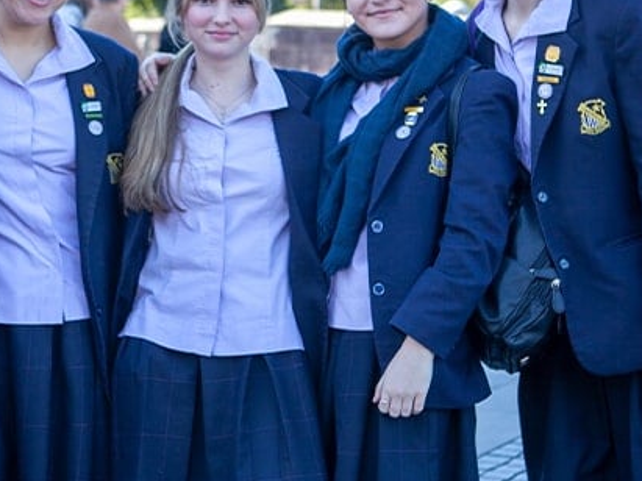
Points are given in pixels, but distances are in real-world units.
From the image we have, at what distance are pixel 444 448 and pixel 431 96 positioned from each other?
79cm

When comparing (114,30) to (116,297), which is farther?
(114,30)

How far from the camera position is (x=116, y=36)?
10183 millimetres

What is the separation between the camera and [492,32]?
12.0ft

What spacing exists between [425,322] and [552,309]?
0.97ft

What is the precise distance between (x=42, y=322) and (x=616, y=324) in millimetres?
1279

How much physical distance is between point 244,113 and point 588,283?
34.1 inches

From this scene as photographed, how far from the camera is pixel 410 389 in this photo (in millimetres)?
3438

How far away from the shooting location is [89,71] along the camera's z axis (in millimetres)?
3753

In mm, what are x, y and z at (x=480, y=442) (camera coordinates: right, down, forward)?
(638, 811, 6447)

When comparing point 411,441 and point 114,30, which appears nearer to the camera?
point 411,441

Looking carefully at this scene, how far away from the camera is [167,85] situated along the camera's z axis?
370 centimetres

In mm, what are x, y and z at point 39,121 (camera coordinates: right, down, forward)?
(-652, -277, 3642)

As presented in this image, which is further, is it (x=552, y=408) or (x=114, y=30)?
(x=114, y=30)

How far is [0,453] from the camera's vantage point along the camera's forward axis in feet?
11.9

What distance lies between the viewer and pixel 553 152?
350 centimetres

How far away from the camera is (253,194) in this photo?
3619mm

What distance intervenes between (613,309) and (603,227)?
181mm

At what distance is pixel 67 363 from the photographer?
363 cm

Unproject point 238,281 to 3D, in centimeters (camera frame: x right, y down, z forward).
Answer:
(-19, 9, 359)

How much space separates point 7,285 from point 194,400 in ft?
1.65
